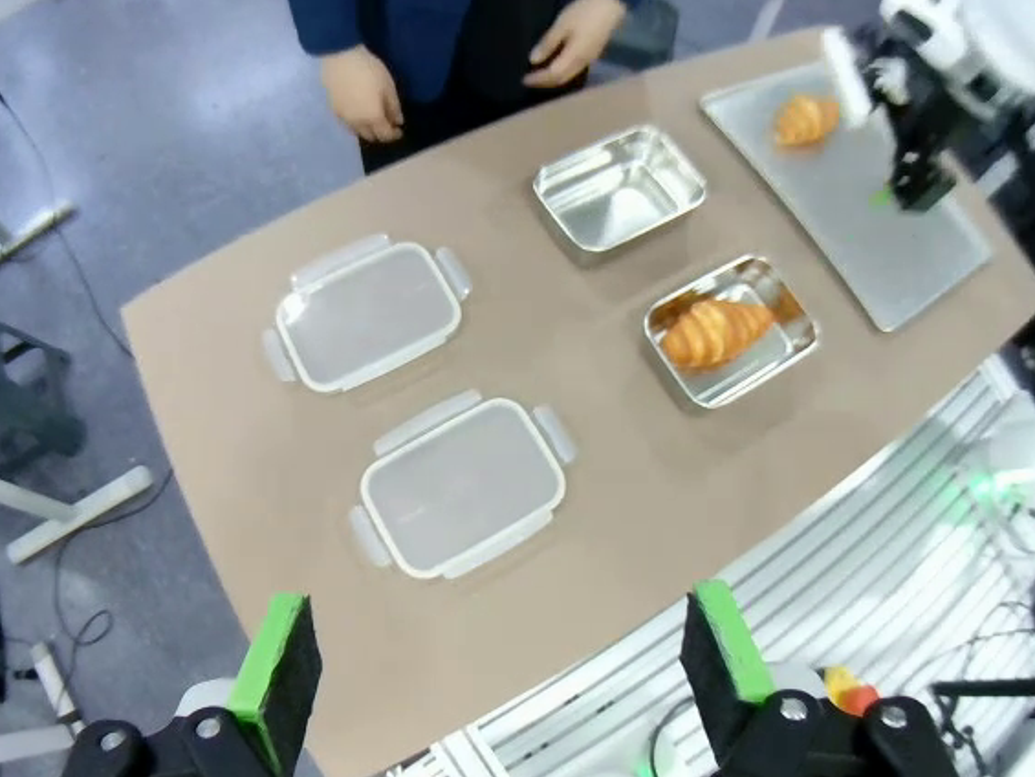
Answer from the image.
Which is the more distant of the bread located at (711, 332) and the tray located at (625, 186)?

the tray

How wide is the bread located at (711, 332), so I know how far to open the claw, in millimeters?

roughly 74 mm

